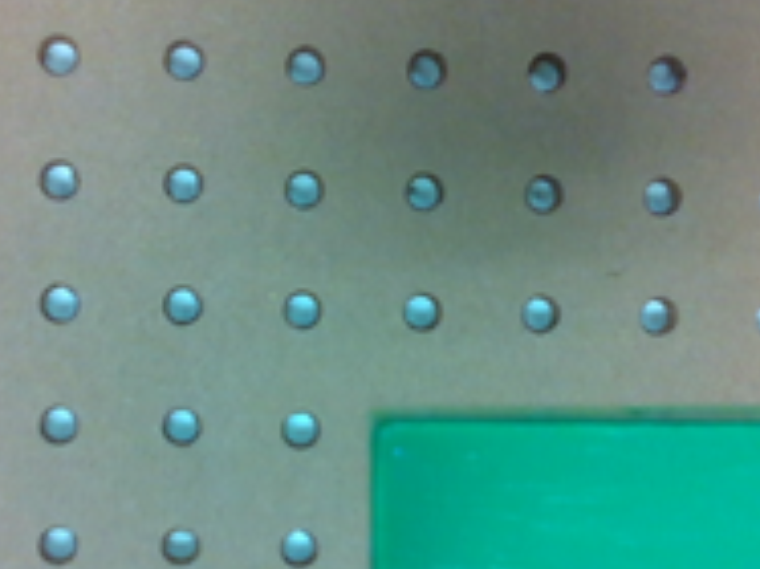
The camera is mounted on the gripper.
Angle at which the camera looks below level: 84°
